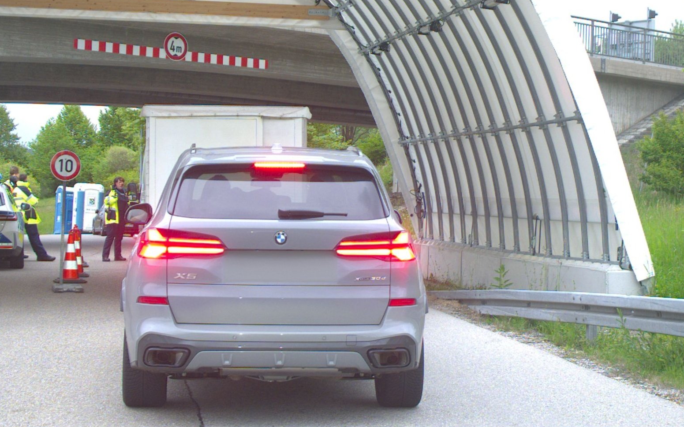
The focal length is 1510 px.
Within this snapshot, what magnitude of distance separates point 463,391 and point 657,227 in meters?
10.7

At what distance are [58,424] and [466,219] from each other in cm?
1659

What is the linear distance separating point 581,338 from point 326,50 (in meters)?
29.0

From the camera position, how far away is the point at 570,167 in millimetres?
19680

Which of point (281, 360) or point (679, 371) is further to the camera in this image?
point (679, 371)

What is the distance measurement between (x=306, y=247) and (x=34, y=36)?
29.5m

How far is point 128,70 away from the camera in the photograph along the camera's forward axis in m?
44.7

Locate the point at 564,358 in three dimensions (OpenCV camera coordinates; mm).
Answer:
(1990, 1286, 13522)

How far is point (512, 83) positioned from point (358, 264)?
12.1 meters

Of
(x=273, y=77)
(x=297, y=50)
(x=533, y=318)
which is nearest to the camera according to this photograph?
(x=533, y=318)

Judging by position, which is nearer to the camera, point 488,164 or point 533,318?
point 533,318

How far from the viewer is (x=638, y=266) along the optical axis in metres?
17.7

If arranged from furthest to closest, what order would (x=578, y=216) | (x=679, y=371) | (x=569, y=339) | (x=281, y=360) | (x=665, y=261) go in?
(x=578, y=216) > (x=665, y=261) > (x=569, y=339) > (x=679, y=371) > (x=281, y=360)

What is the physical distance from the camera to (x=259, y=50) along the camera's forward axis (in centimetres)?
4106

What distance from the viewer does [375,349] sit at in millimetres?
9226

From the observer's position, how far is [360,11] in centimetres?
2634

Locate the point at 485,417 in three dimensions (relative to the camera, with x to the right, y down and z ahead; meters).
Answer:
(0.95, 1.34, 10.01)

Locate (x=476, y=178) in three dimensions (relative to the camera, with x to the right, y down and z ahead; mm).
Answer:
(2170, -557, 24334)

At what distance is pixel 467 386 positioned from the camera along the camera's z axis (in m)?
11.5

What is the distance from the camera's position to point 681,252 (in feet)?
61.8

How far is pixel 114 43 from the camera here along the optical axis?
38652 millimetres

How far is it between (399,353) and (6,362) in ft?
14.9

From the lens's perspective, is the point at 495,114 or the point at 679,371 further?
the point at 495,114
